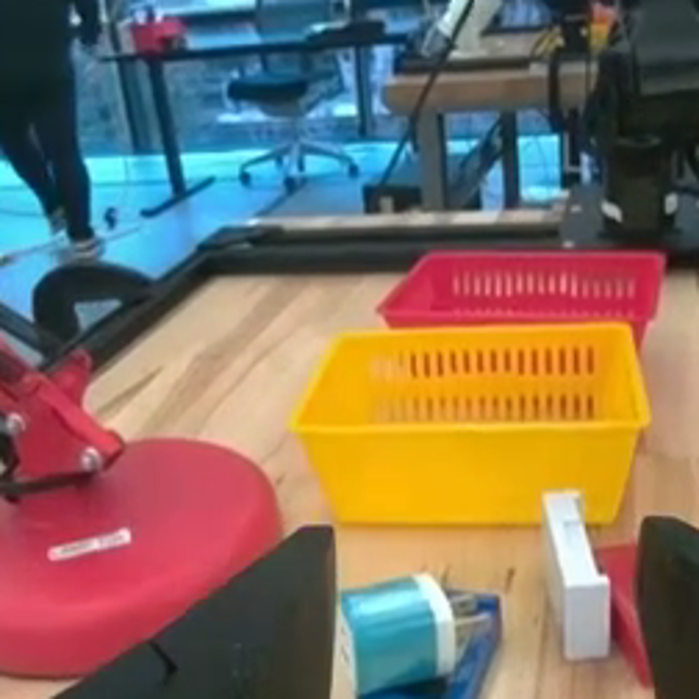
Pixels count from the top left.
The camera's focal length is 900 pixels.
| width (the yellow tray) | 6 inches |
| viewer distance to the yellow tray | 15 inches |
